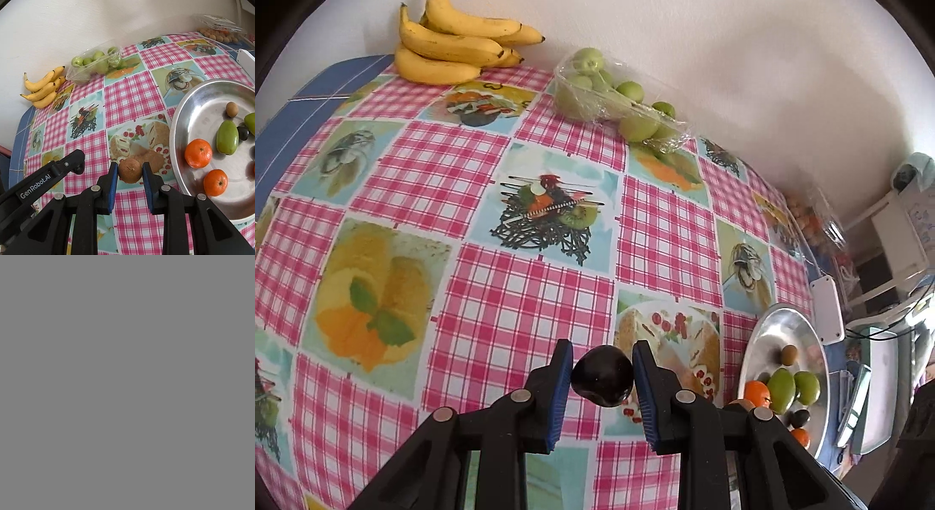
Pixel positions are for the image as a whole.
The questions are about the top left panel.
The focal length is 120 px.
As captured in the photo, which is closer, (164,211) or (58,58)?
(164,211)

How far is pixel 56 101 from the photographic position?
1.307 ft

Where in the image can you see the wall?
(70, 25)

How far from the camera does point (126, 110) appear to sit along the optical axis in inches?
9.72

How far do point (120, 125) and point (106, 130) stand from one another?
3.0 centimetres

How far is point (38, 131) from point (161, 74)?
45.0cm

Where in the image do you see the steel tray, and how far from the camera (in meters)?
(197, 106), 0.180 meters

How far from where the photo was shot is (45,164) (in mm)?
279

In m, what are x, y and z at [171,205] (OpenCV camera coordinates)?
(0.026, 0.046, 0.058)

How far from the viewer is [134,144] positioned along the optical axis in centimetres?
20.6

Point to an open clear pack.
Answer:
(94, 65)

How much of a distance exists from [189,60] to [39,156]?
0.515 meters

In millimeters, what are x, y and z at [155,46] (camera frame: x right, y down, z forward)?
(91, -266, 321)

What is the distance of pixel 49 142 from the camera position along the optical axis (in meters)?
0.310

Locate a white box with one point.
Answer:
[254, 68]

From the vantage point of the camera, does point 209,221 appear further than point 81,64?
No

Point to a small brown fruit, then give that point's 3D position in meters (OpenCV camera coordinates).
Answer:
(129, 173), at (0.002, 0.044, 0.109)

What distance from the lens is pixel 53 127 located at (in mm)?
330

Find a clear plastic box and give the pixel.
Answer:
(217,25)

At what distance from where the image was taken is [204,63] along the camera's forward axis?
0.223m

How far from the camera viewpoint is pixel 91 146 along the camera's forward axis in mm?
240

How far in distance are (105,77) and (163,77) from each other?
0.164 meters

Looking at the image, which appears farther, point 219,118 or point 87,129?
point 87,129
